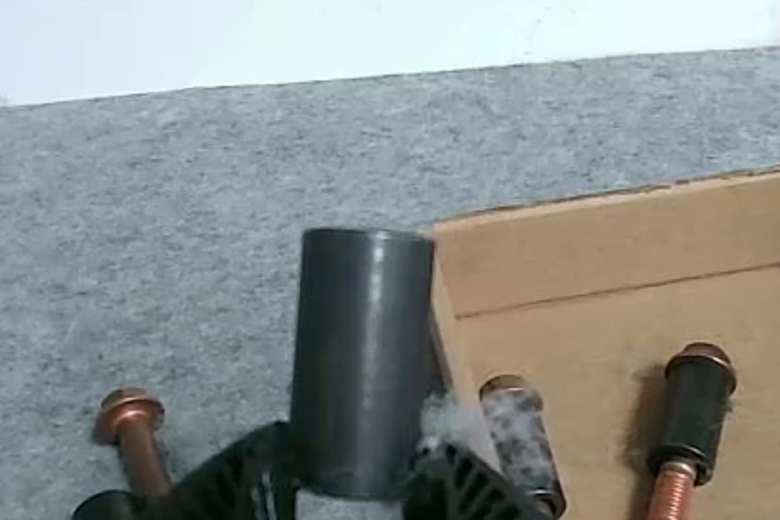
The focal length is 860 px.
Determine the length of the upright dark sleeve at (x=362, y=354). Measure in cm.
3.7
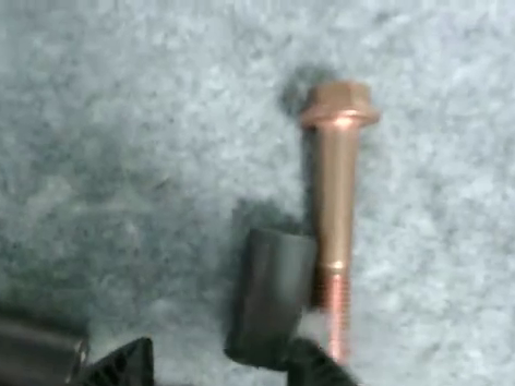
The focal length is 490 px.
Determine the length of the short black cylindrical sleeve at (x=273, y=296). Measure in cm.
3.4
